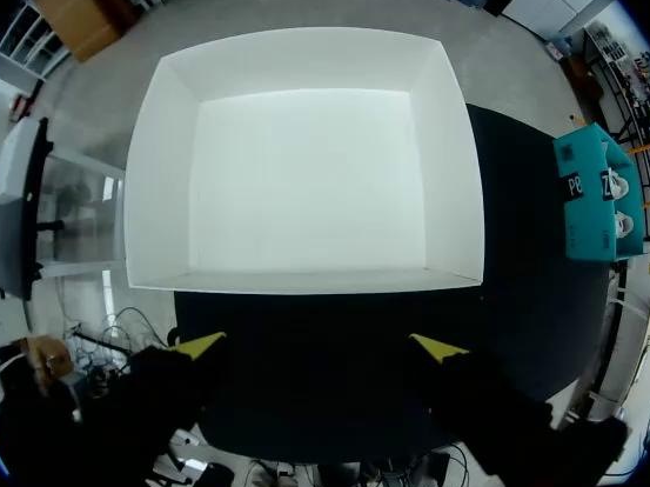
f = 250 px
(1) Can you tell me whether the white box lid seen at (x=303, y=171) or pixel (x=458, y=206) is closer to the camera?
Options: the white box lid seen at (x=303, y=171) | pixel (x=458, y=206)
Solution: pixel (x=458, y=206)
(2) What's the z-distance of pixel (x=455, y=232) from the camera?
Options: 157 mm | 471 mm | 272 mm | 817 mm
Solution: 272 mm
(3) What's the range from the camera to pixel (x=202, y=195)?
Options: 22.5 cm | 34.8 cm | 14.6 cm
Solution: 34.8 cm
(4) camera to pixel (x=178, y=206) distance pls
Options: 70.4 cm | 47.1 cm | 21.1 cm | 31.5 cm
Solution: 31.5 cm
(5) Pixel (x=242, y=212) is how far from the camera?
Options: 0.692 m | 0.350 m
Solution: 0.350 m
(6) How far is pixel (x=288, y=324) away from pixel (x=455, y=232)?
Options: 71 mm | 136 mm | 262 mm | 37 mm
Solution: 262 mm
